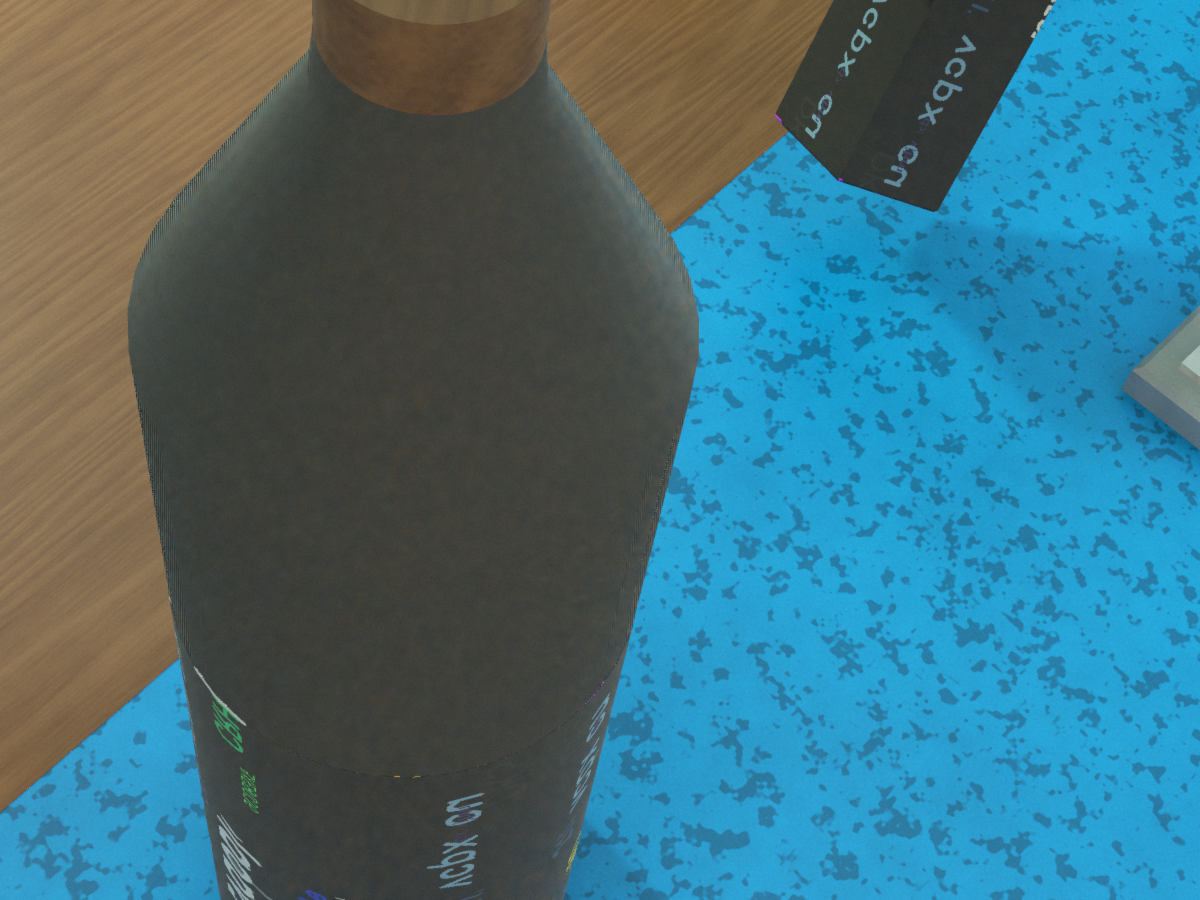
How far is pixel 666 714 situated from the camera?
53.4cm

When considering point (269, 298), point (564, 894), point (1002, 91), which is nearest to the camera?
point (269, 298)

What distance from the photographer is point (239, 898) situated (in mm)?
450

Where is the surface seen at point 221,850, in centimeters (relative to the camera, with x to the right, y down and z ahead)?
(-8.3, 8.7, 43.8)

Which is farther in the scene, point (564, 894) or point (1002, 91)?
point (1002, 91)

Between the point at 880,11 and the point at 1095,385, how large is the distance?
132 millimetres

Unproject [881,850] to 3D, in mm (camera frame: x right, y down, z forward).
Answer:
(73, 104, 520)

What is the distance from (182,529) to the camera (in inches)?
12.31

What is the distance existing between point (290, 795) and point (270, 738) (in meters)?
0.021

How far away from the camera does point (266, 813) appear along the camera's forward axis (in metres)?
0.385

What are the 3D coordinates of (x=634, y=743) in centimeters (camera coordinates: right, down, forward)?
(0.9, 7.7, 52.9)

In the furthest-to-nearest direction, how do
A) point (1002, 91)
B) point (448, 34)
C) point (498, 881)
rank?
point (1002, 91) → point (498, 881) → point (448, 34)

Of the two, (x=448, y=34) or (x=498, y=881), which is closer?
(x=448, y=34)

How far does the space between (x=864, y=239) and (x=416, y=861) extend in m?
0.306

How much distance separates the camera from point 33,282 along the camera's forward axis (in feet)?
1.927

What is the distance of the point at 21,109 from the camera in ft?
2.038

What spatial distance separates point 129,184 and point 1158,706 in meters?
0.338

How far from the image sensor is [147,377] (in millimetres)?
295

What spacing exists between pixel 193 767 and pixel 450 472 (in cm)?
25.9

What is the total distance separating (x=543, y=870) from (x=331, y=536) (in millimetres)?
167

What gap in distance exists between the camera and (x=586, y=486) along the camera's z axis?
0.955 ft

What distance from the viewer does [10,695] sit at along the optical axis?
1.699ft
